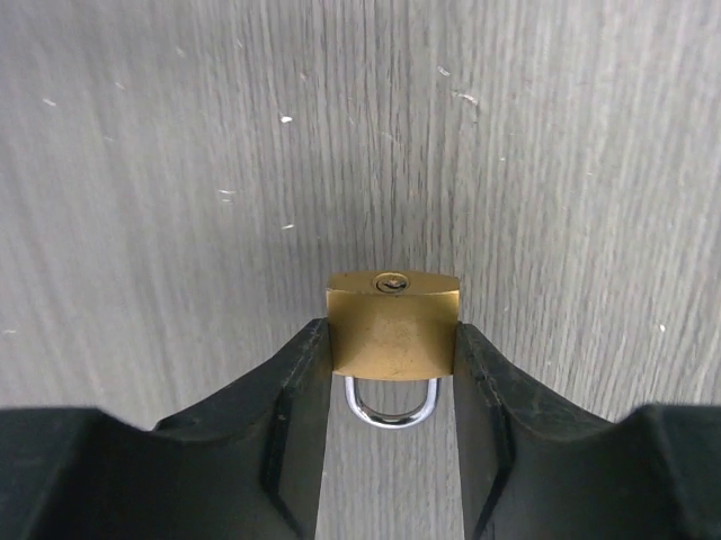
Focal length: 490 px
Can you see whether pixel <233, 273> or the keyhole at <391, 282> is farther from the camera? Pixel <233, 273>
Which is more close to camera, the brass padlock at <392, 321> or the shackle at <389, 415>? The brass padlock
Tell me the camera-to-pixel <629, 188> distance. 0.14 meters
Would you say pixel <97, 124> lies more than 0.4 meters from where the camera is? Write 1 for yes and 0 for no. 0
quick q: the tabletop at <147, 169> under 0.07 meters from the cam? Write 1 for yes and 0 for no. 0
